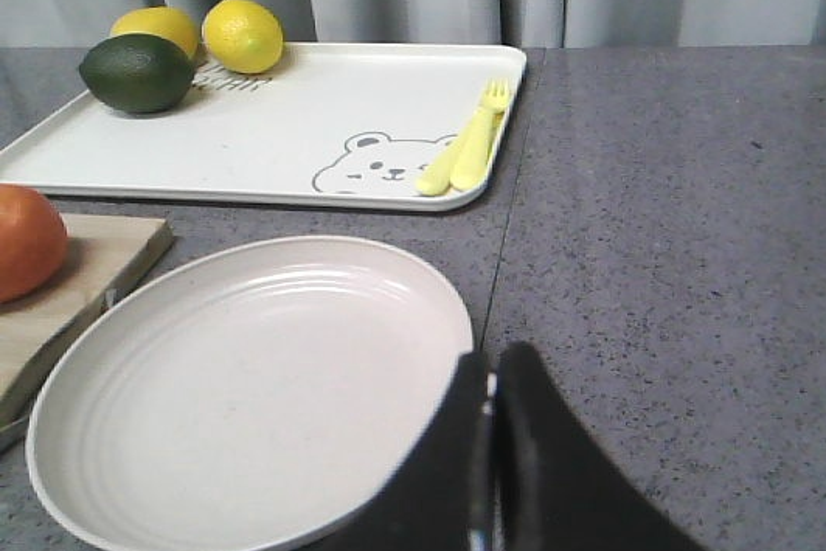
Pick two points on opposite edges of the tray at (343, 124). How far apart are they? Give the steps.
Actual size ≈ 37.5 cm
Edge pixels: (43, 121), (505, 128)
Size in pixels = √((505 − 43)² + (128 − 121)²) = 462 px
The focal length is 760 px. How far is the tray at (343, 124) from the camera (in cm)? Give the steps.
Distance from the camera = focal length × actual size ÷ size in pixels = 760 × 37.5 ÷ 462 = 61.7 cm
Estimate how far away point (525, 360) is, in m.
0.108
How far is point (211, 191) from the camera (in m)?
0.519
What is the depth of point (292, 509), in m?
0.319
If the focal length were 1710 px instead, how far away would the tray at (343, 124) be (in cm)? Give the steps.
Distance from the camera = focal length × actual size ÷ size in pixels = 1710 × 37.5 ÷ 462 = 138.8 cm
